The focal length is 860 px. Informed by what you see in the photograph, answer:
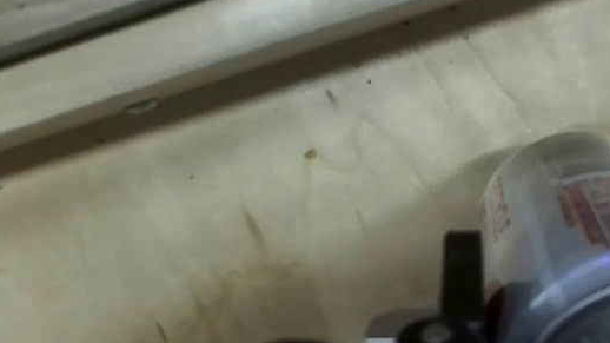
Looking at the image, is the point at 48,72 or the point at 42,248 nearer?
the point at 48,72

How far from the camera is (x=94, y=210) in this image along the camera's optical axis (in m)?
0.282

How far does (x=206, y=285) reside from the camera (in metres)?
0.278

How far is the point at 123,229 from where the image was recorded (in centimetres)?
28.1

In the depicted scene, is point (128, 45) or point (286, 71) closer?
point (128, 45)

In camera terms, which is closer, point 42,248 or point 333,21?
point 333,21

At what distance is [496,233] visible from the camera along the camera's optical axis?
0.599ft

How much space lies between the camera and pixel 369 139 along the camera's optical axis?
25.7 centimetres

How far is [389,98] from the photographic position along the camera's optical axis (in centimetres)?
25.3

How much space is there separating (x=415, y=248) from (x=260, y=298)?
51 mm

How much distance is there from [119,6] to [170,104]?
106 millimetres

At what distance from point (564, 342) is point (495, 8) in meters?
0.128

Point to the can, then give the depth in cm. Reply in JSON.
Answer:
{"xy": [589, 198], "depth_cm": 16.9}

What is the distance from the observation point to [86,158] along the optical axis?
0.916ft

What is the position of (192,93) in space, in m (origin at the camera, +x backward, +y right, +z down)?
(-0.267, -0.032, -0.023)

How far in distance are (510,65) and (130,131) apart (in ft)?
0.378

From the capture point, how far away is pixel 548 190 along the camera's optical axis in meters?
0.182

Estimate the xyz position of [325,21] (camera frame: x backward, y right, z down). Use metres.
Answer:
(-0.164, 0.004, -0.028)
